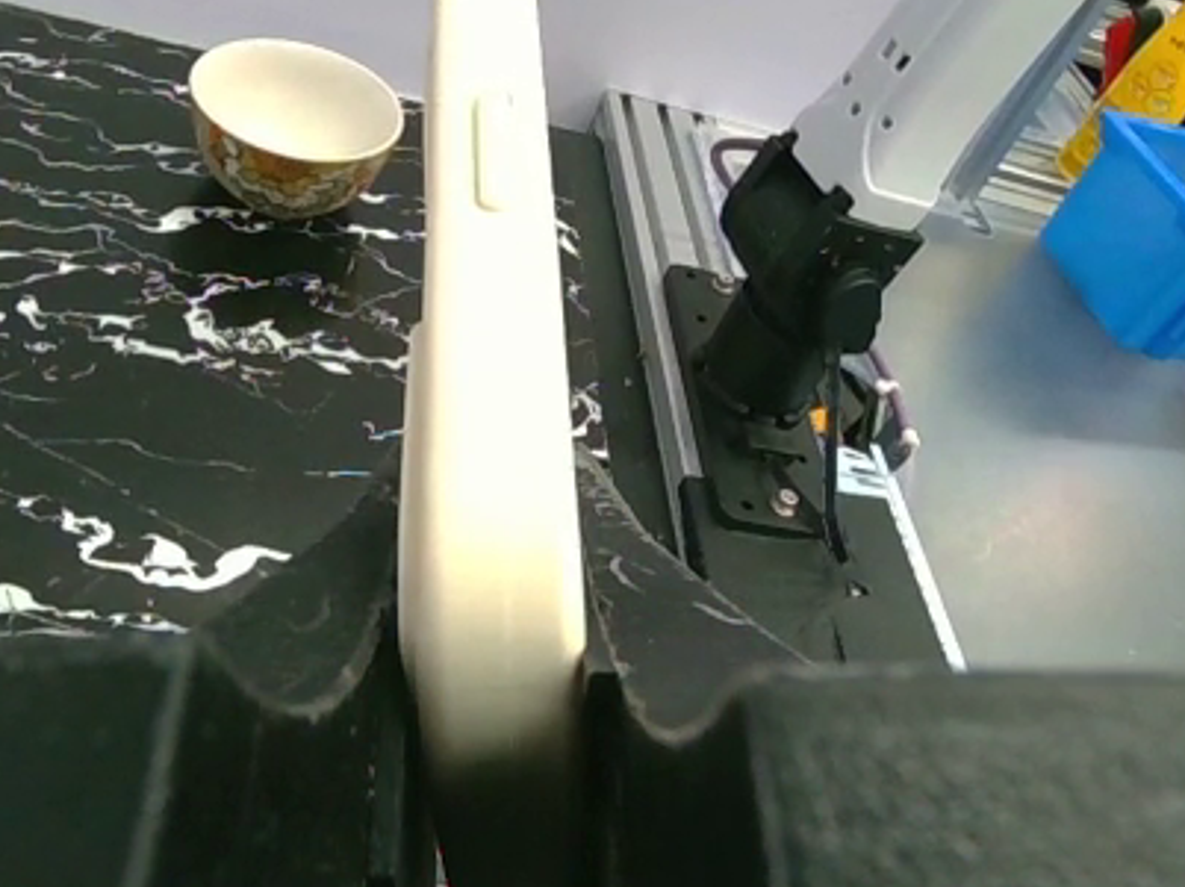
The estimated width of the small bowl near 296,122 is 11.2 cm.
Of the two, the small bowl near 296,122 and the blue bin near 1174,240, the one nearest the camera is the small bowl.
The Euclidean distance from the small bowl near 296,122 to the blue bin near 1174,240 measures 59.4 cm.
